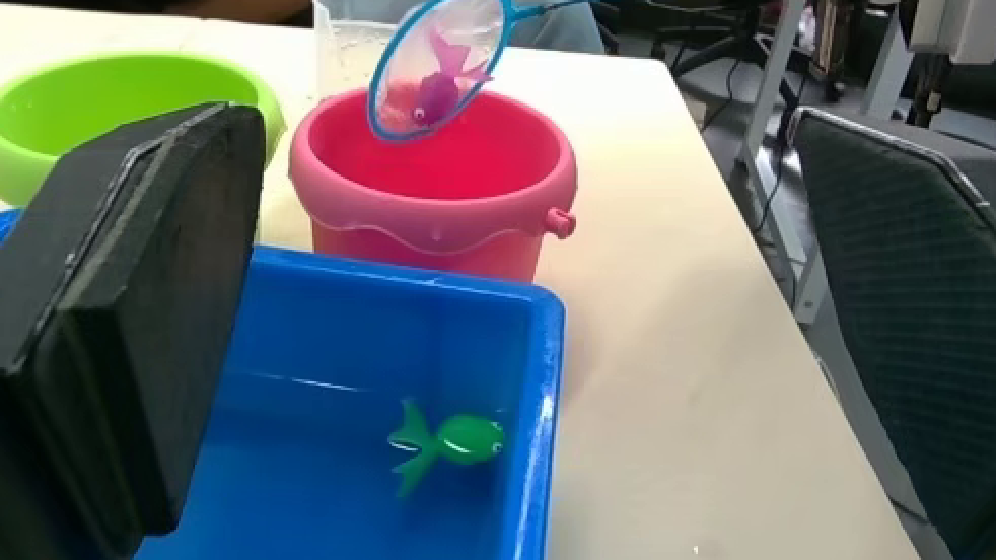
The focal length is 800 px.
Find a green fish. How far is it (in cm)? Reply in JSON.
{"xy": [467, 441], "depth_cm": 26.5}
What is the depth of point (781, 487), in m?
0.295
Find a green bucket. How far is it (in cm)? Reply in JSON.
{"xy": [61, 106], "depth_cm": 35.9}
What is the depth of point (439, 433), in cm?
27.2
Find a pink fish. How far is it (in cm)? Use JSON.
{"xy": [439, 92], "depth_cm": 34.5}
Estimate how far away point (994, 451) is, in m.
0.064
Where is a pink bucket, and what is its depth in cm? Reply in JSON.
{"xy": [408, 207], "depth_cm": 28.3}
